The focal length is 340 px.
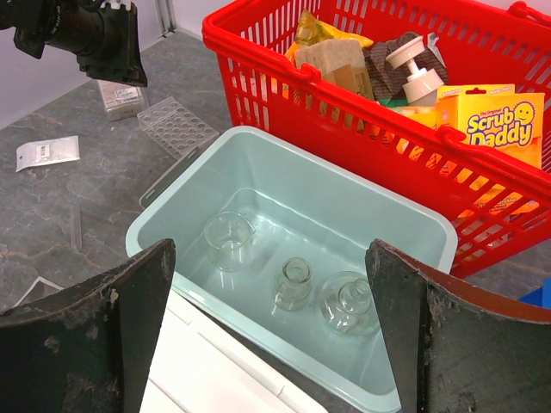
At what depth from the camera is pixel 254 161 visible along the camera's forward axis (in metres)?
0.449

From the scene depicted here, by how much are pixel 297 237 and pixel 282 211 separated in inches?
1.78

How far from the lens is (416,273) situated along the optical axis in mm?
103

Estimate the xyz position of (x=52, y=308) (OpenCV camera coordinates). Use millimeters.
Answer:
(-52, 24, 78)

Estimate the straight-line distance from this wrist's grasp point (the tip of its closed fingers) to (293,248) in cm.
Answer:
34.2

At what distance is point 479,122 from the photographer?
1.175 feet

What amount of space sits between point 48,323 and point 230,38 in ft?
1.168

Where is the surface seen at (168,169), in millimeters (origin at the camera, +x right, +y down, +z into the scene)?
(-177, -65, 564)

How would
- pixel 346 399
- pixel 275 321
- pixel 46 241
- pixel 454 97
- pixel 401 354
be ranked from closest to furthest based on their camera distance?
pixel 401 354
pixel 346 399
pixel 454 97
pixel 275 321
pixel 46 241

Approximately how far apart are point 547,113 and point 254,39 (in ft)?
1.424

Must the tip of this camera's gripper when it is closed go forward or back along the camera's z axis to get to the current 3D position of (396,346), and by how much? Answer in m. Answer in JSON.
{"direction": "back", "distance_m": 0.033}

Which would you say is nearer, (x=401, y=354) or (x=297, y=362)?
(x=401, y=354)

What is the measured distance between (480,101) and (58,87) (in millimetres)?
761

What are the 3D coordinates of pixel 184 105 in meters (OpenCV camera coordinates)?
(-0.175, -0.200, 0.658)

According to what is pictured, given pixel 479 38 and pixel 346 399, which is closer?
pixel 346 399

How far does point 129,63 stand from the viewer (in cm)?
43.6

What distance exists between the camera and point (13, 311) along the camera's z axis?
0.078 meters

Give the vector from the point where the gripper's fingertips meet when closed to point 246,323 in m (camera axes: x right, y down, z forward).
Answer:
(-0.021, 0.080, 0.134)

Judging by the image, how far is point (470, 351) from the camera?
0.073 metres

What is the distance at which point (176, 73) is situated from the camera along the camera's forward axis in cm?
71.6

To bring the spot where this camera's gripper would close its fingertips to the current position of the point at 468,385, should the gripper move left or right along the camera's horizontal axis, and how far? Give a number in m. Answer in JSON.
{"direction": "right", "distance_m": 0.045}

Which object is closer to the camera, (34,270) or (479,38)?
(34,270)

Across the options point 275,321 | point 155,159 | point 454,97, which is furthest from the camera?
point 155,159

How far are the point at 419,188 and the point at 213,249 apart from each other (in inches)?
10.79

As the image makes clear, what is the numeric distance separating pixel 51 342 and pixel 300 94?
34.4 cm

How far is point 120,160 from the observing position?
1.863 ft

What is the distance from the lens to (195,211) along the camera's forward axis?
40.8 centimetres
